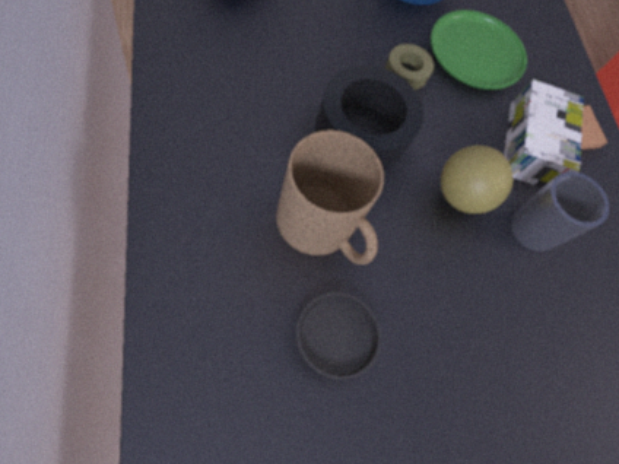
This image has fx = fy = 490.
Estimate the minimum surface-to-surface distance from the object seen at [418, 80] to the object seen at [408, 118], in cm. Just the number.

3.2

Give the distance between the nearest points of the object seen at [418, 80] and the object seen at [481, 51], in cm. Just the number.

1.7

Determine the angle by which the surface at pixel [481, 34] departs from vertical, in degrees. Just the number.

90

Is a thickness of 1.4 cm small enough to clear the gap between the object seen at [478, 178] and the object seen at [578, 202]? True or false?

true

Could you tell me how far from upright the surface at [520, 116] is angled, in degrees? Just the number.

0

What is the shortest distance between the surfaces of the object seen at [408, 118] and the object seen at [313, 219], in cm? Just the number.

3.4

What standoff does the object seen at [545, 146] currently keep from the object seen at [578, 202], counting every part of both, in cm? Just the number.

3.0

